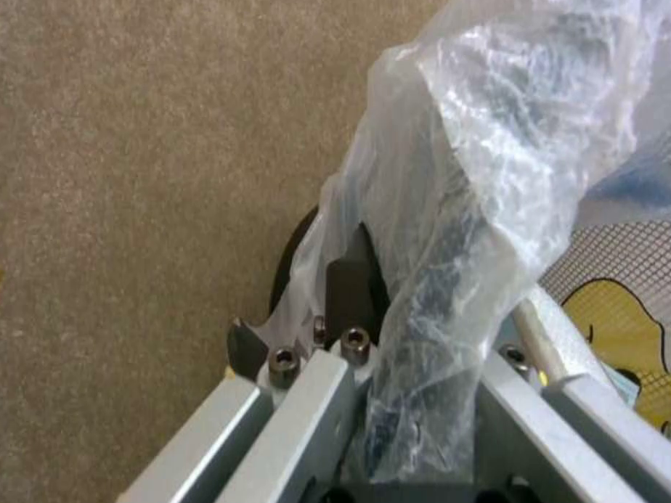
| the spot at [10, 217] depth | 30.0 cm |
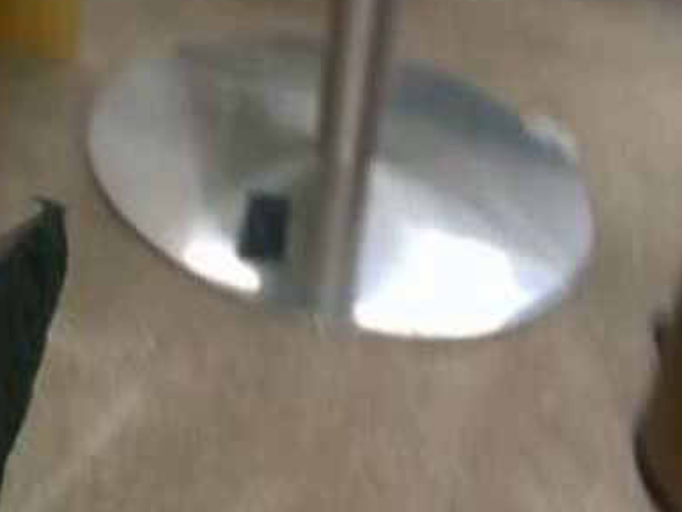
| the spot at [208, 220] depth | 79.3 cm |
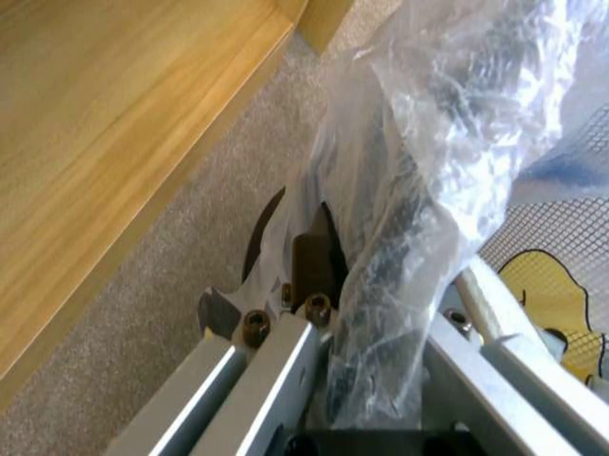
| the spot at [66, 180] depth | 26.3 cm |
